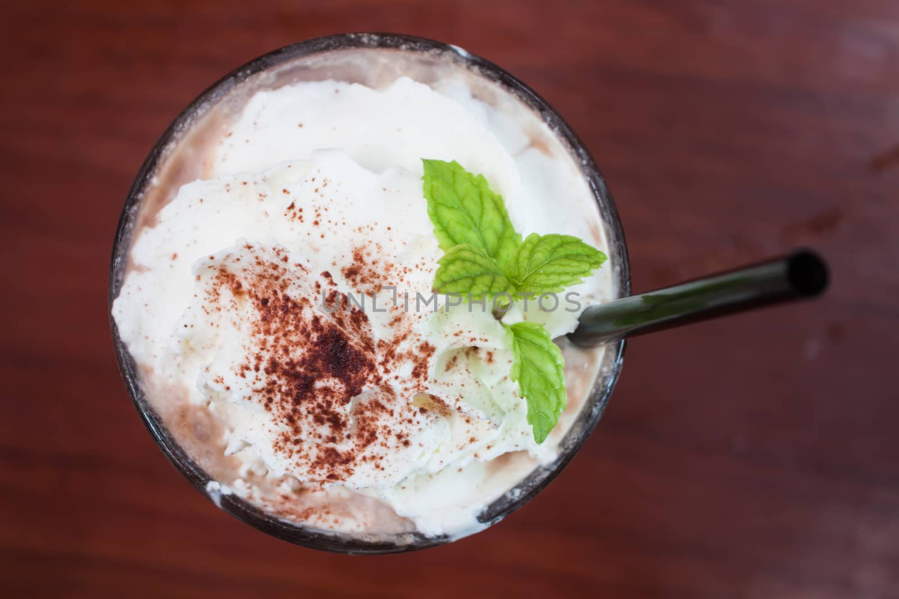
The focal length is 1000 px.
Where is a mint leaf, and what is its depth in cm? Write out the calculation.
Pixel: (539, 375)
Edge pixels: (527, 321), (545, 439)
Apparent size = sqrt((545 - 527)^2 + (439 - 321)^2) = 119 px
Real size ≈ 1.8 cm
Depth = focal length * real size / apparent size = 1000 * 1.8 / 119 = 15.1 cm
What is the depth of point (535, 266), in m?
0.15
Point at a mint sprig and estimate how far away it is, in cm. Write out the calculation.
Pixel: (505, 272)
Edge pixels: (446, 161), (564, 404)
Apparent size = sqrt((564 - 446)^2 + (404 - 161)^2) = 270 px
Real size ≈ 4.1 cm
Depth = focal length * real size / apparent size = 1000 * 4.1 / 270 = 15.2 cm
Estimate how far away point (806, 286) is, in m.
0.12
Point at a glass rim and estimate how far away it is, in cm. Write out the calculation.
Pixel: (593, 396)
Edge pixels: (319, 547), (423, 40)
Apparent size = sqrt((423 - 319)^2 + (547 - 40)^2) = 518 px
Real size ≈ 9.0 cm
Depth = focal length * real size / apparent size = 1000 * 9.0 / 518 = 17.4 cm
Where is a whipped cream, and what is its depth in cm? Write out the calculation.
Pixel: (350, 300)
Edge pixels: (303, 85), (418, 530)
Apparent size = sqrt((418 - 303)^2 + (530 - 85)^2) = 460 px
Real size ≈ 7.4 cm
Depth = focal length * real size / apparent size = 1000 * 7.4 / 460 = 16.1 cm
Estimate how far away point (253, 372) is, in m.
0.16
